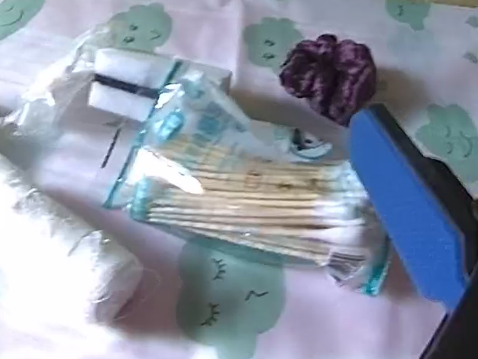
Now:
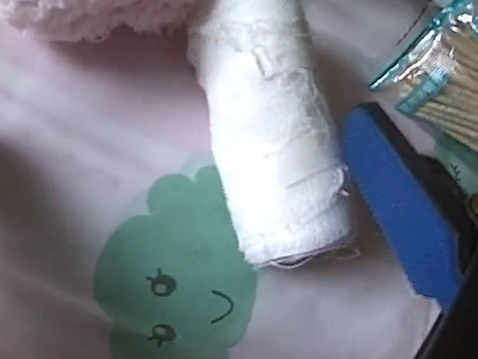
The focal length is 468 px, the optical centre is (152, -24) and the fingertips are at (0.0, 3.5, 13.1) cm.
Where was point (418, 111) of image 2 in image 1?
[149, 217]
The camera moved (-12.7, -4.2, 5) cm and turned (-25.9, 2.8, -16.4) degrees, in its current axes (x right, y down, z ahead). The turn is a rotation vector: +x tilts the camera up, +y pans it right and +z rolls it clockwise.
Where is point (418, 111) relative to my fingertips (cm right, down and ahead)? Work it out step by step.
Match in image 1: (149, 217)
Lens distortion: too large to triangulate
Estimated depth ≈ 14.9 cm
Right of the camera ≈ 9.9 cm
Down from the camera ≈ 5.0 cm
Offset = (right, down, depth) − fingertips = (9.9, 5.0, 14.9) − (0.0, 3.5, 13.1) = (9.9, 1.5, 1.8) cm
If I closed now, would that point be between the fingertips? no
